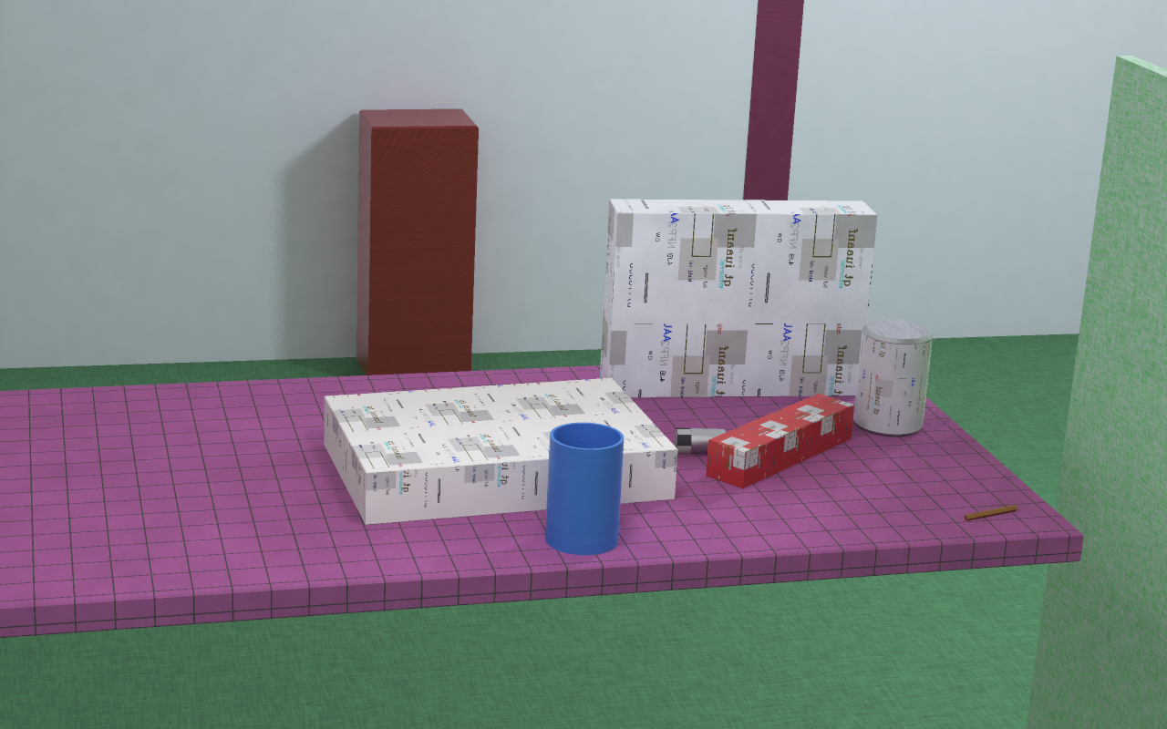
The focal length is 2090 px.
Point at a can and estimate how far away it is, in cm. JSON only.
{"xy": [893, 377], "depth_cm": 219.0}
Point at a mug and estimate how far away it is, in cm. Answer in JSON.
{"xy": [583, 488], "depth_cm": 187.8}
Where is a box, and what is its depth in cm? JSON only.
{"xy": [779, 440], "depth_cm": 209.2}
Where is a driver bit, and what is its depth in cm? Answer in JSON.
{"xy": [990, 512], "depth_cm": 202.6}
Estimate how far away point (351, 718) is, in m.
3.081
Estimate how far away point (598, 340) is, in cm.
468.5
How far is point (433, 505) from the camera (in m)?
1.953
